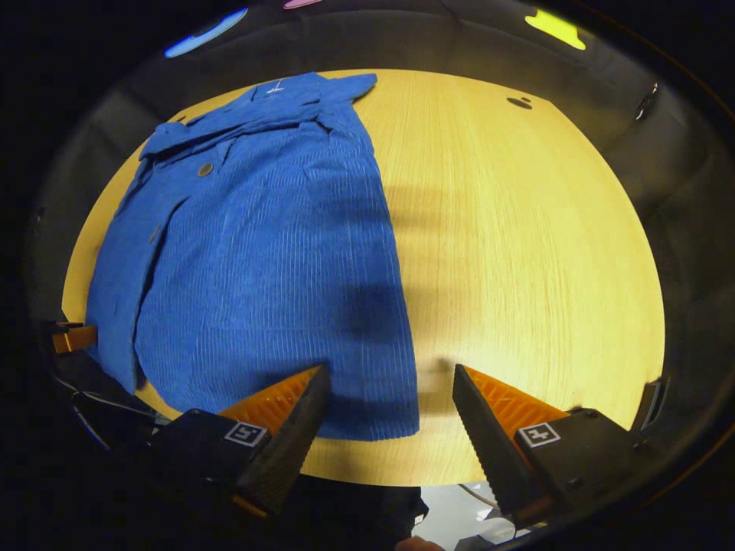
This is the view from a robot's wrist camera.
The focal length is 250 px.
how much farther pixel (553, 147) is than pixel (319, 458):
11.4 centimetres
